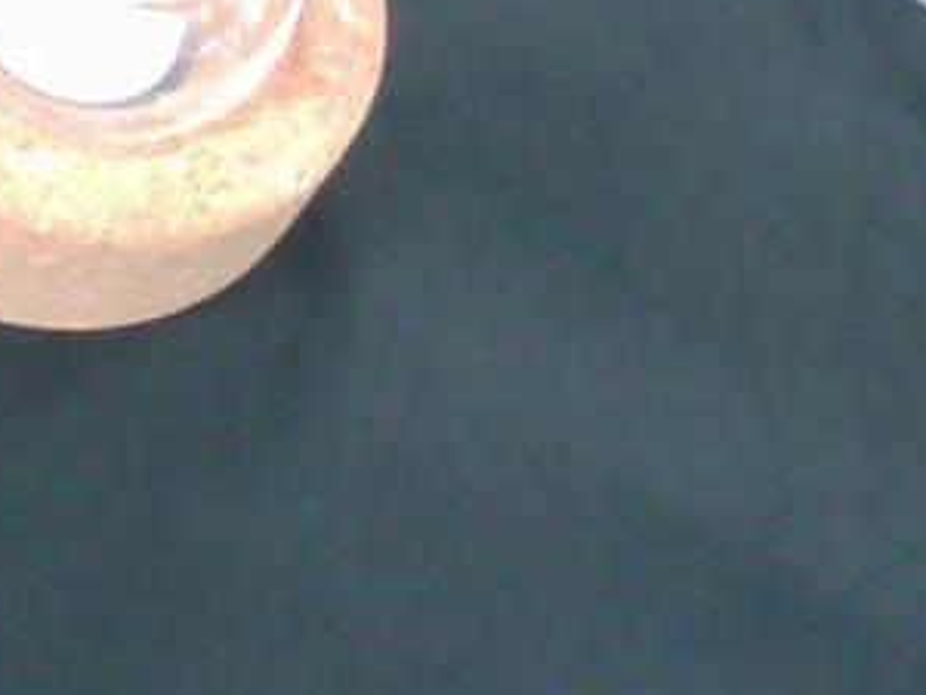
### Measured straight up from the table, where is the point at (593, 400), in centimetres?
0.0 centimeters

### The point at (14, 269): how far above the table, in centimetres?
1.6 centimeters

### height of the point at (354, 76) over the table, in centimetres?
2.7 centimeters

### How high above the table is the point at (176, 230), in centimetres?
2.8 centimeters

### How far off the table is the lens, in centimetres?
23.8 centimeters

